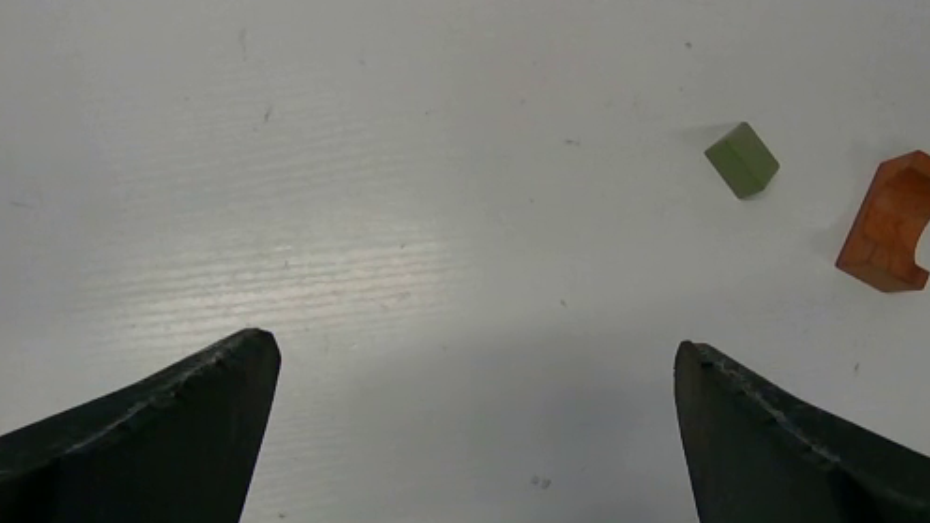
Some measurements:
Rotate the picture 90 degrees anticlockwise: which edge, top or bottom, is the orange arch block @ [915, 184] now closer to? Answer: top
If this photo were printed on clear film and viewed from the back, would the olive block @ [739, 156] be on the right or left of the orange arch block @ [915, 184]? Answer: right
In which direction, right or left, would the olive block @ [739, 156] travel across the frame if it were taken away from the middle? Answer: right
